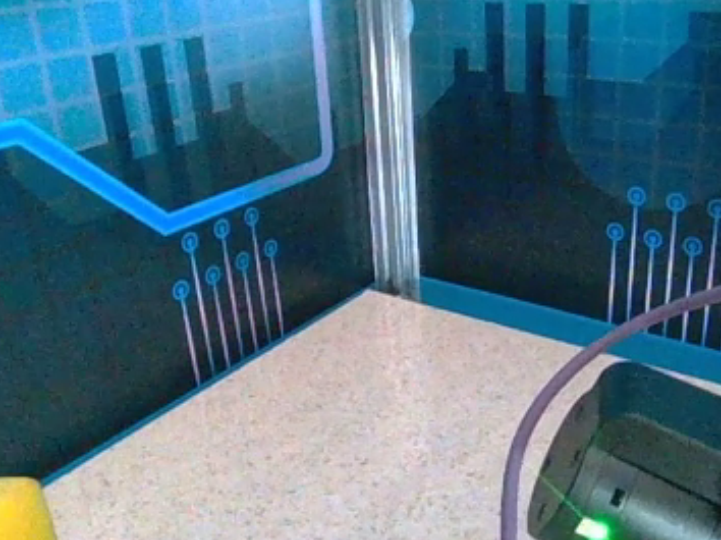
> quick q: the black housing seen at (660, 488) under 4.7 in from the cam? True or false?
False.
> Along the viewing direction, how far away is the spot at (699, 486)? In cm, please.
Around 25.0 cm.
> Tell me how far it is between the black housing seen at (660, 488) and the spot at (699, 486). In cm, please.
Around 1.2 cm.
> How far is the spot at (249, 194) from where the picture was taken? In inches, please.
Around 29.3 in.
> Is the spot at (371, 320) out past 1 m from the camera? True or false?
False.
